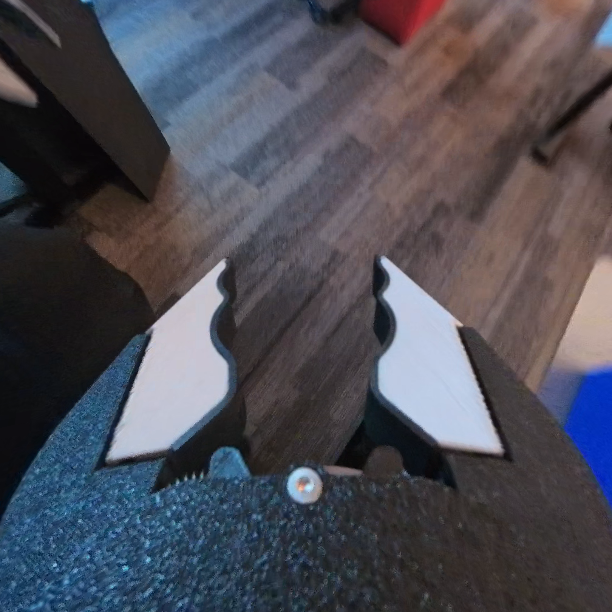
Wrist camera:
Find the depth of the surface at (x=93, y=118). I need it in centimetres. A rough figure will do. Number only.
80

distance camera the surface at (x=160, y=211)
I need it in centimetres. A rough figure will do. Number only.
111

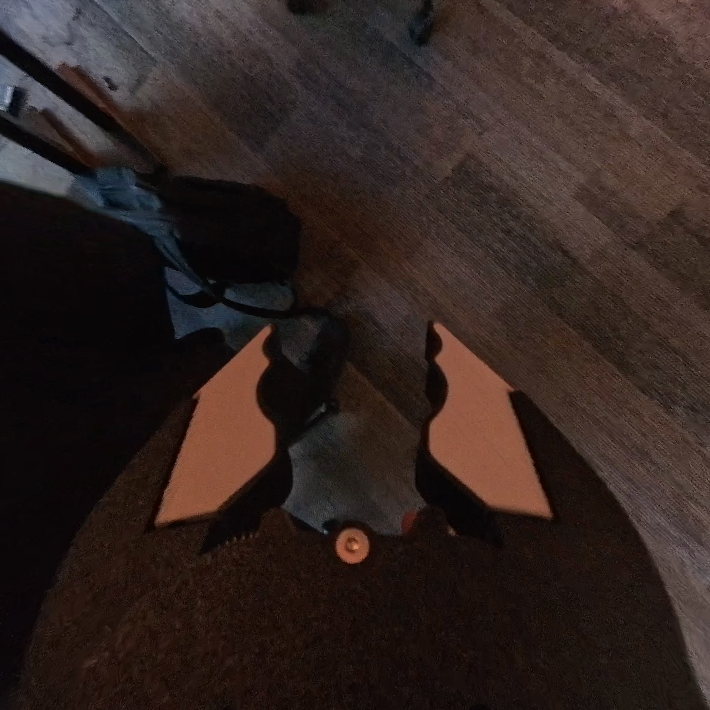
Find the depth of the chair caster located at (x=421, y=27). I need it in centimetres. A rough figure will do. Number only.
82

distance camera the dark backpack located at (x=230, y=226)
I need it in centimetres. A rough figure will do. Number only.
65

